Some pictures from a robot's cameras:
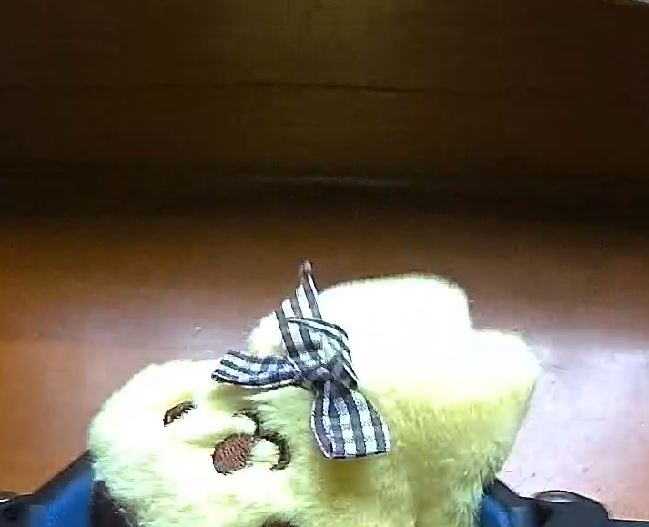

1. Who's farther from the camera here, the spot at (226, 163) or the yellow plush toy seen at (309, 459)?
the spot at (226, 163)
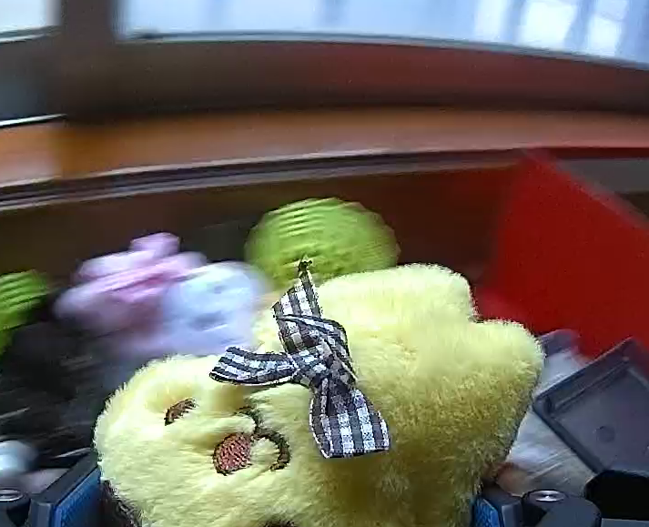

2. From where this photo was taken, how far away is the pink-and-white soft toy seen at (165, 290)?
29.5 centimeters
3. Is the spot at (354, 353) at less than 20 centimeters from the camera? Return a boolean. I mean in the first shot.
true
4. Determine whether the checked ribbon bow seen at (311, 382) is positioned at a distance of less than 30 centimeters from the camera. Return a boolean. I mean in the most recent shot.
true
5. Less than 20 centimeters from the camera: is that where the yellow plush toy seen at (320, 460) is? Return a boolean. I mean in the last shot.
true
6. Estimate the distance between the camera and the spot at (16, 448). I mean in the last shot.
25.0 centimeters
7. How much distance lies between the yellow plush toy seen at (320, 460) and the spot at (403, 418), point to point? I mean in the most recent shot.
1.6 centimeters
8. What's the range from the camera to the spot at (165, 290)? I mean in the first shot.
21.8 centimeters
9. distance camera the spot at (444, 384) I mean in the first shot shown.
11.6 centimeters
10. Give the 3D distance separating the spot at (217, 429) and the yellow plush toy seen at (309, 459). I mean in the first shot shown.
1.7 centimeters
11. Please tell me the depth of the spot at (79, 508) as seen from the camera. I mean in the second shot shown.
10.9 centimeters
